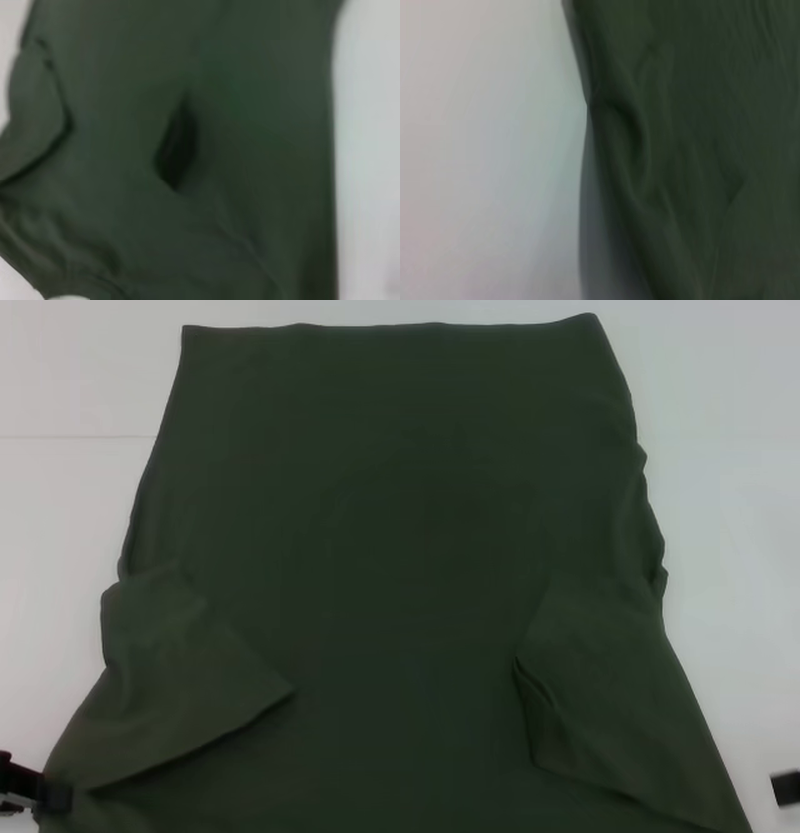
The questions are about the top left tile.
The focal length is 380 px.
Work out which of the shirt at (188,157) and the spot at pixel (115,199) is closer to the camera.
The shirt at (188,157) is closest.
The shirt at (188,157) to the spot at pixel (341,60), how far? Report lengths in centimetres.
Straight line: 15.0 cm.
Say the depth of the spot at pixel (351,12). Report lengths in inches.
10.5 in from the camera.
